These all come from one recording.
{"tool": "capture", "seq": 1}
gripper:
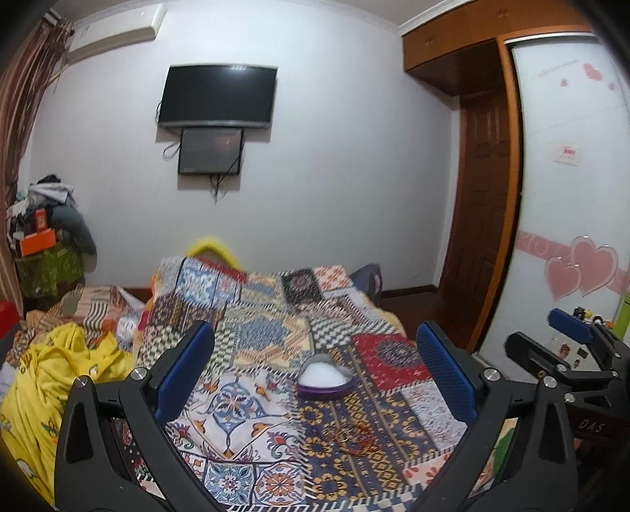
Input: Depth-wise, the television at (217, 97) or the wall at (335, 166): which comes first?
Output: The television.
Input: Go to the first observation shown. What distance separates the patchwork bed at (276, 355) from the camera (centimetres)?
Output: Approx. 45cm.
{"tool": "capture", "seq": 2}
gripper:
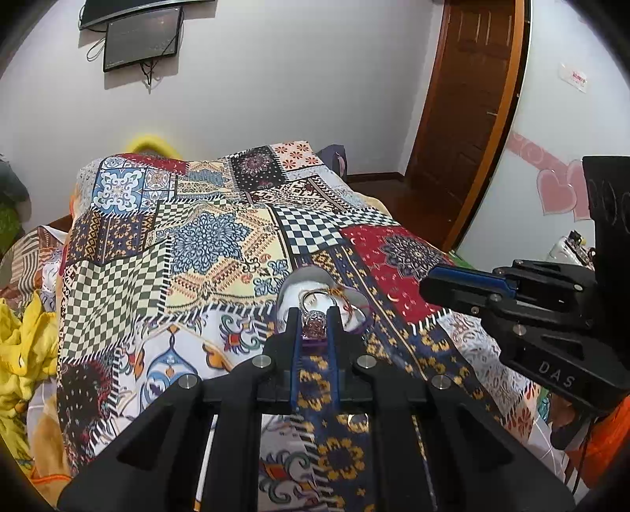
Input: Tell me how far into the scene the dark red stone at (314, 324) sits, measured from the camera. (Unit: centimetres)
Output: Approx. 14cm.
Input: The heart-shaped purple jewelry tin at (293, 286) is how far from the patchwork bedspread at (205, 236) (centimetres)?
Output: Approx. 16cm.
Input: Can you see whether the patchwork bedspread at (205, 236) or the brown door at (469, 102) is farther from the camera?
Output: The brown door.
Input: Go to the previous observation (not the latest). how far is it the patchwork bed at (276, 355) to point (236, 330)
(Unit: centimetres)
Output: Approx. 13cm.
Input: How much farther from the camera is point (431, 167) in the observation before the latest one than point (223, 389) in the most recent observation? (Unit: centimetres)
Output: 181cm.
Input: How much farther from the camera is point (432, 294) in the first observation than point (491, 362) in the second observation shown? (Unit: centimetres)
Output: 196cm.
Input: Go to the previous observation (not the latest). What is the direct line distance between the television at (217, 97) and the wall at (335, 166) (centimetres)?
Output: Approx. 92cm.
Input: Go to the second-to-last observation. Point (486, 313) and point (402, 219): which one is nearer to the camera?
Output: Point (486, 313).
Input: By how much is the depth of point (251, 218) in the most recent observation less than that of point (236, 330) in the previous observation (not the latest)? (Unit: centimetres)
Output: 16cm.
